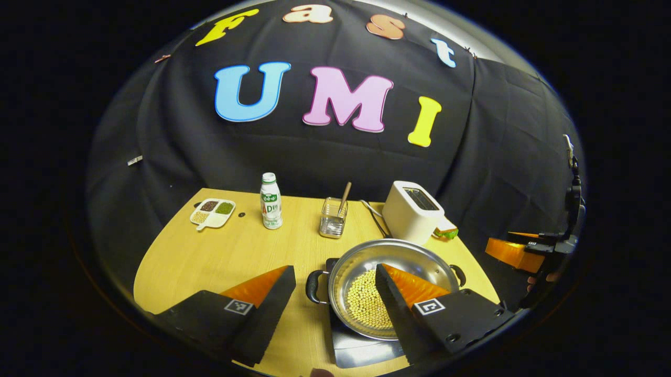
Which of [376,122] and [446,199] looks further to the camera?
[446,199]

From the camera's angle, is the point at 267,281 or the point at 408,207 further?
the point at 408,207

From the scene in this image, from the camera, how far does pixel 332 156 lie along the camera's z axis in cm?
72.5

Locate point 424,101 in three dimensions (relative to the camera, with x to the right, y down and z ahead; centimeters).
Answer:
(43.0, -48.4, 60.4)

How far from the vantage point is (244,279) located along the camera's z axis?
316 millimetres

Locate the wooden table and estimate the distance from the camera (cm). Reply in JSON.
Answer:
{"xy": [209, 262], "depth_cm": 32.4}

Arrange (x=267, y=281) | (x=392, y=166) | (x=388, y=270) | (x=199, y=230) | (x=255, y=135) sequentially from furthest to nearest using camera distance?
(x=392, y=166), (x=255, y=135), (x=199, y=230), (x=388, y=270), (x=267, y=281)

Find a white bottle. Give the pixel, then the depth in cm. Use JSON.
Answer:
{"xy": [270, 201], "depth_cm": 45.8}

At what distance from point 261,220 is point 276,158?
1.015 feet

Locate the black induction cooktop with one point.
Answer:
(359, 350)

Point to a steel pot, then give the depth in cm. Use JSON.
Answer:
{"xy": [407, 257], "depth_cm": 33.3}

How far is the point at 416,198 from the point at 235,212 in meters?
0.66

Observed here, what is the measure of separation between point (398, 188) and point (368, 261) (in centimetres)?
32.7

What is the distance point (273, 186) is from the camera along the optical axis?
0.45m

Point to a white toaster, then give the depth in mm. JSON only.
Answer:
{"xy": [412, 212], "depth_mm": 445}

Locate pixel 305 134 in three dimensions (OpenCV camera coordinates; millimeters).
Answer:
(-117, -269, 649)

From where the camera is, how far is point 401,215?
1.664 ft

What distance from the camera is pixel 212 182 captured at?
2.129ft

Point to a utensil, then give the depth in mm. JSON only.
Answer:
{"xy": [334, 217], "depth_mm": 519}

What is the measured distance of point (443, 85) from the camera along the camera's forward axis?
538 millimetres

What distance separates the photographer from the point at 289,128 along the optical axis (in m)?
0.62

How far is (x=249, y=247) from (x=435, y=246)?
61.3cm

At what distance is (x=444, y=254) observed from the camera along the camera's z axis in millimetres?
452
